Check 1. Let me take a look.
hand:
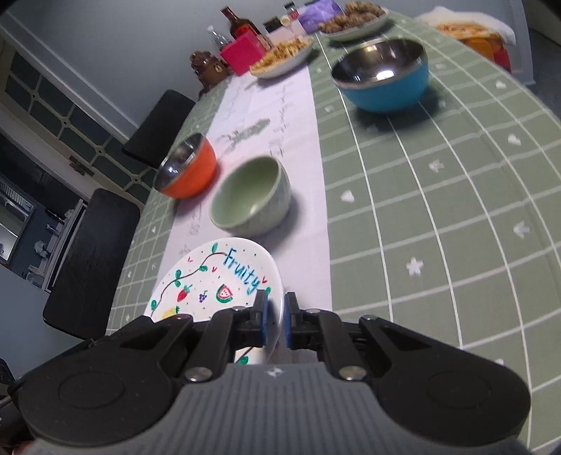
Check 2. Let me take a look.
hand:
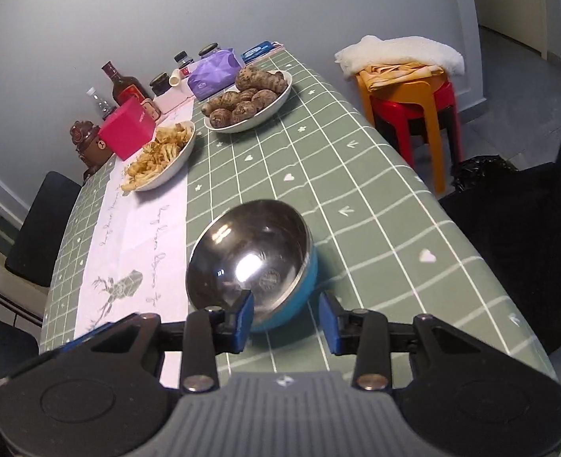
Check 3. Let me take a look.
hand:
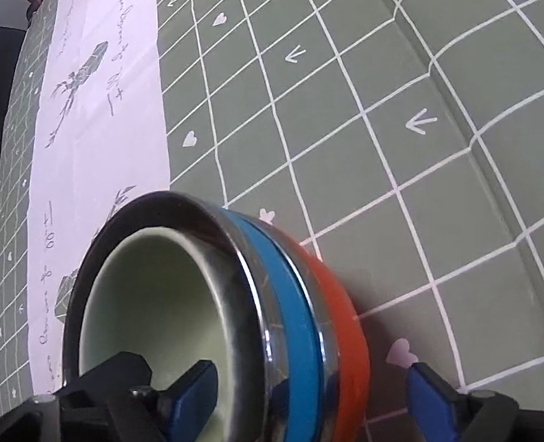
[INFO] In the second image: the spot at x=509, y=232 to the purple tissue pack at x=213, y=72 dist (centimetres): 80
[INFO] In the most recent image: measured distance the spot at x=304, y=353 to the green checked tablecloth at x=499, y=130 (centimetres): 13
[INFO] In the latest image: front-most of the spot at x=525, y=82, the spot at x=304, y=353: spot at x=304, y=353
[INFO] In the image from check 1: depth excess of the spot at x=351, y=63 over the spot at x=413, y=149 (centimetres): 5
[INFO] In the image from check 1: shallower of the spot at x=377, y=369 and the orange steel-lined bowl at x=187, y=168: spot at x=377, y=369
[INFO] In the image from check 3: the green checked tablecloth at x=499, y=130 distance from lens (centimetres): 17
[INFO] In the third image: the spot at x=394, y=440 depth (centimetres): 17
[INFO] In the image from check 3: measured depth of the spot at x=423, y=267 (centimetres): 18
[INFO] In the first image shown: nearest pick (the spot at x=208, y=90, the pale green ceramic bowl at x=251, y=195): pale green ceramic bowl at x=251, y=195
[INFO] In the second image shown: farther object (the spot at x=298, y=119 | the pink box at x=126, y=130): pink box at x=126, y=130
